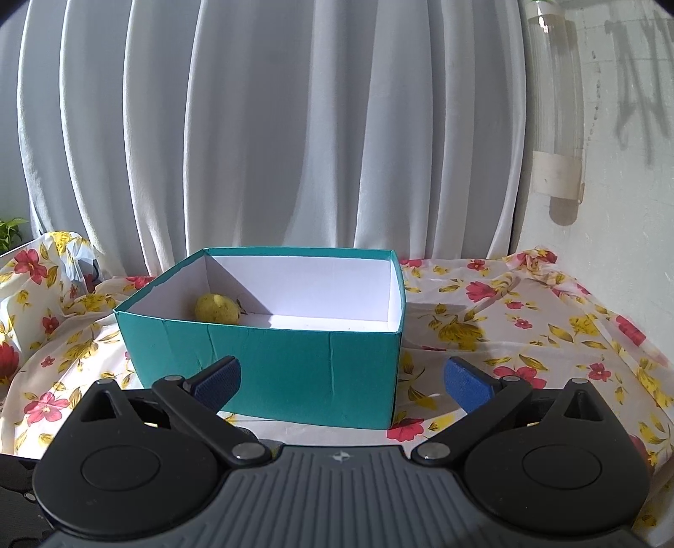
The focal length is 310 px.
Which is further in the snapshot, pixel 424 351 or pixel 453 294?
pixel 453 294

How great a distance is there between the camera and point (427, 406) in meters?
0.296

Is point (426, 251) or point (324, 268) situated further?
point (426, 251)

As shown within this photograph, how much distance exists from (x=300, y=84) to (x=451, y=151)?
319 mm

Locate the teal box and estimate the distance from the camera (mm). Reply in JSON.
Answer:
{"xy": [294, 366], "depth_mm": 248}

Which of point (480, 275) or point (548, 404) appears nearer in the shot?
point (548, 404)

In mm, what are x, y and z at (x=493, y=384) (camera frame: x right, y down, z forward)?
(49, 32, 89)

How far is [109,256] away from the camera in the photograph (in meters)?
0.545

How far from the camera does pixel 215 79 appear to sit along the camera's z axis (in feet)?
1.435

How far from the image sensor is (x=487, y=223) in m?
0.659

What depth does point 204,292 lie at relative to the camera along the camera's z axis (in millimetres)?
453

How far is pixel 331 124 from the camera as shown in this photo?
1.725 feet

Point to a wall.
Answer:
(610, 189)

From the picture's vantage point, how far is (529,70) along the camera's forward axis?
475 mm

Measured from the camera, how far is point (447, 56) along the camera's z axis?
468mm

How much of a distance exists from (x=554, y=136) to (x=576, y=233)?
0.194 m

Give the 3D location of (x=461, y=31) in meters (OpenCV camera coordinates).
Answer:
(0.239, -0.501, 0.440)

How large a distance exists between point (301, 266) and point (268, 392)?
0.688 ft

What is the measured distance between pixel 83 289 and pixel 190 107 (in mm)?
441
